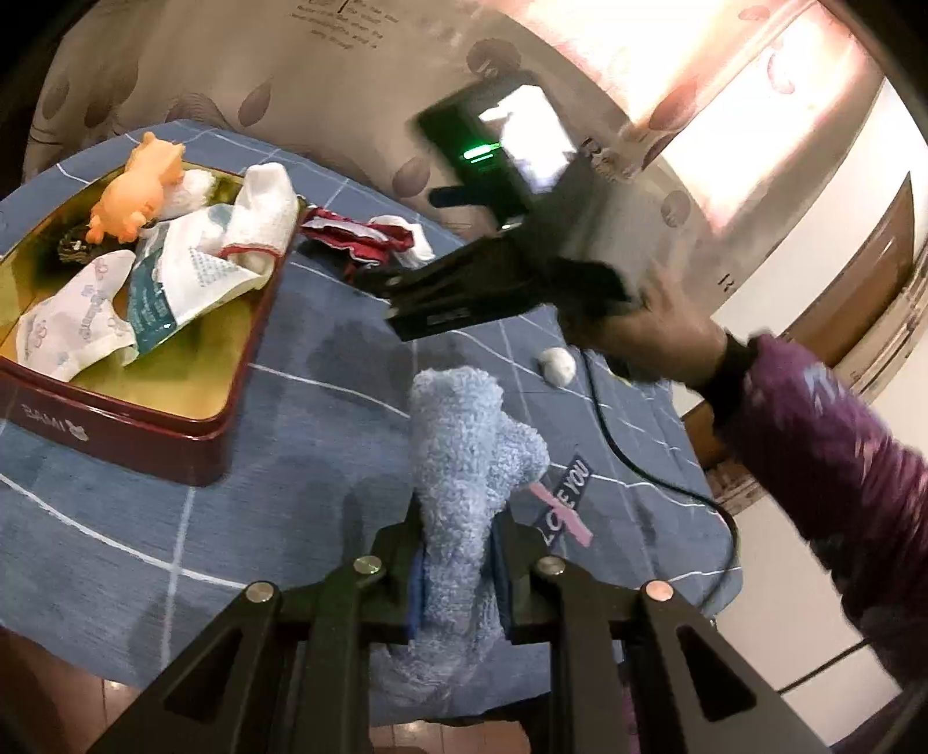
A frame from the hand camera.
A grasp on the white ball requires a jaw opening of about 4.2 cm.
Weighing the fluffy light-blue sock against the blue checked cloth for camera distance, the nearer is the fluffy light-blue sock.
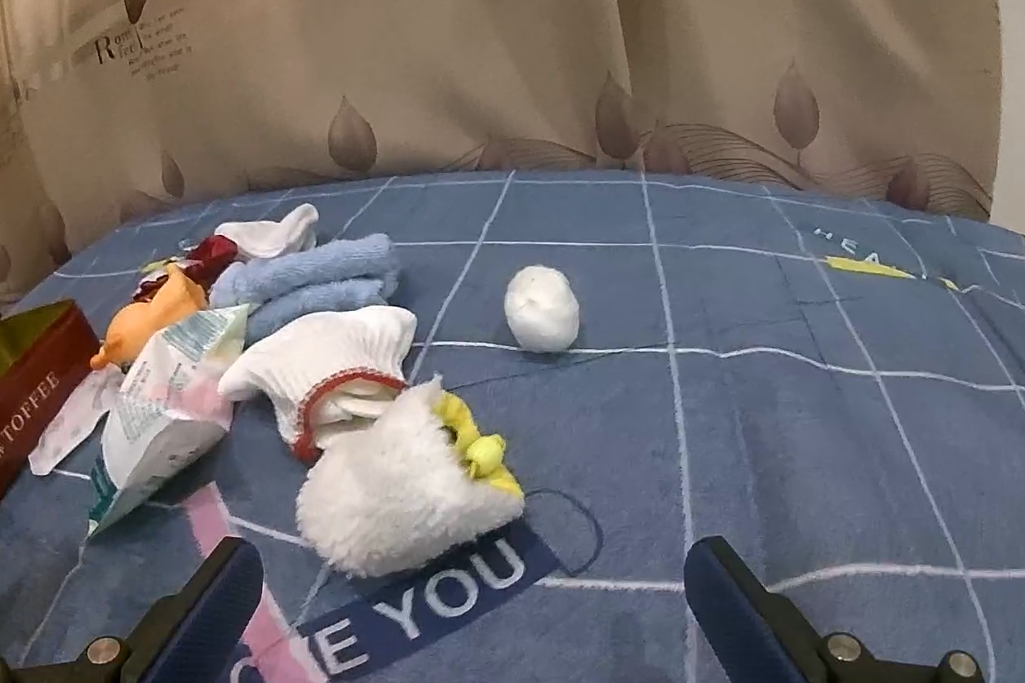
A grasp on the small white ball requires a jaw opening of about 3.5 cm.
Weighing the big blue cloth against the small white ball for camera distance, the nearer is the big blue cloth.
